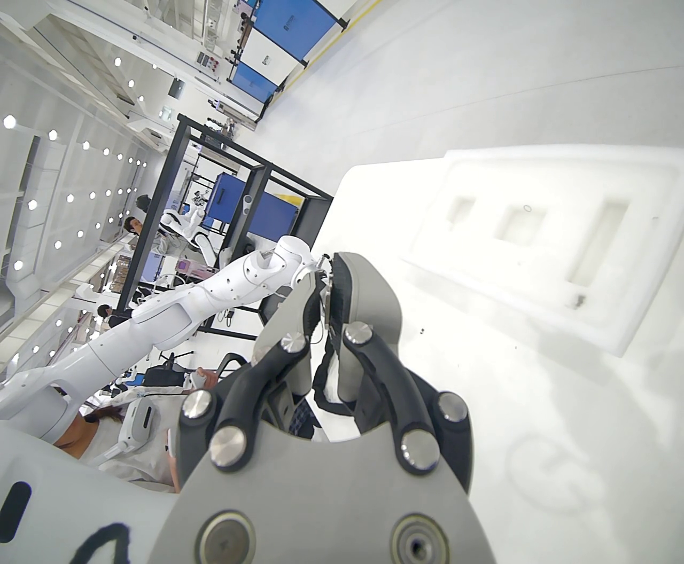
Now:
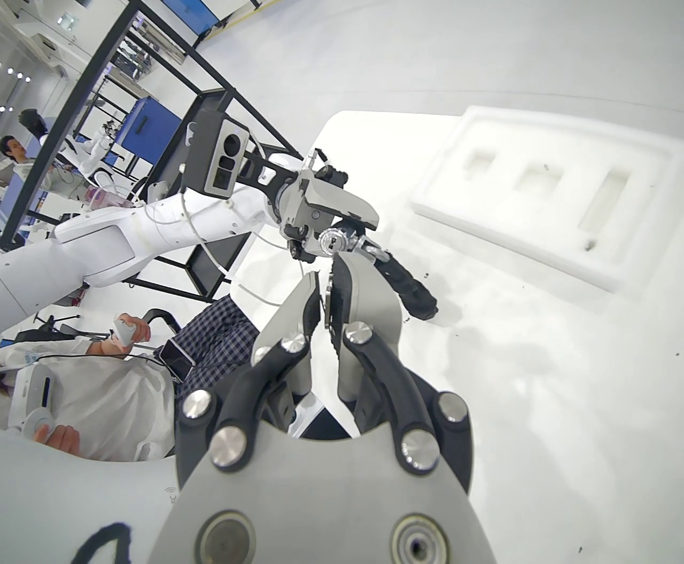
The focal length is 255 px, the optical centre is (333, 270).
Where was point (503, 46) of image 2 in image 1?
[535, 37]
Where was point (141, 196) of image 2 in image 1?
[216, 261]
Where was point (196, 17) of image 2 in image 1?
[259, 88]
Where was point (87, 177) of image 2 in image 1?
[190, 241]
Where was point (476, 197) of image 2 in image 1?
[458, 249]
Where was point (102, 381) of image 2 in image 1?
hidden
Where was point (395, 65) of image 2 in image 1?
[427, 88]
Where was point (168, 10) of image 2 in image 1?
[237, 88]
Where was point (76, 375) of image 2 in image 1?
[170, 408]
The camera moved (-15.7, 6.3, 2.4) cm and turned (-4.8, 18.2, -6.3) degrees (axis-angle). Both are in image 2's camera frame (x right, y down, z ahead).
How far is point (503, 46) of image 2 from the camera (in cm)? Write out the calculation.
In image 1: (535, 37)
Lens distortion: too large to triangulate
Estimated depth ≈ 107.8 cm
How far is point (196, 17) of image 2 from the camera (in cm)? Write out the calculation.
In image 1: (259, 88)
Lens distortion: too large to triangulate
Estimated depth ≈ 391.1 cm
